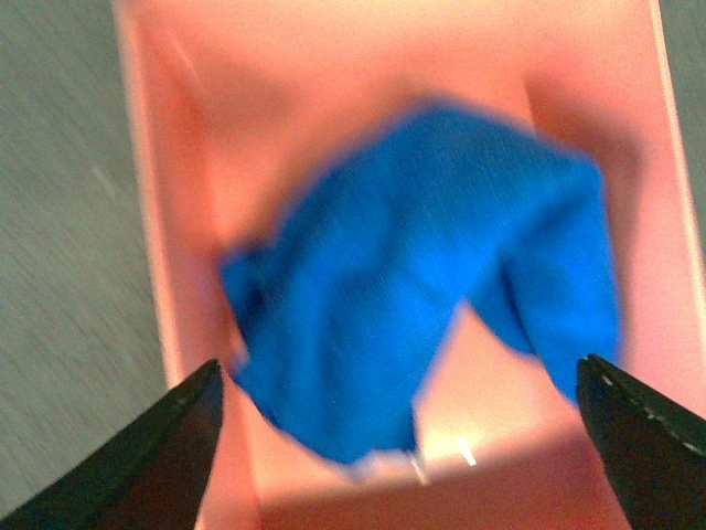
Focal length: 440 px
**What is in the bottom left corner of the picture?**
It is a dark gripper finger.

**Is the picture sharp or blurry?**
The picture is blurry.

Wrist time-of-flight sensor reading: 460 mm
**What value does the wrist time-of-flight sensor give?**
The wrist time-of-flight sensor reads 460 mm.

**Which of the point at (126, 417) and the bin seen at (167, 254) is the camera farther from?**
point at (126, 417)

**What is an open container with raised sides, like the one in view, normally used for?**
It is normally used for holding or storing things.

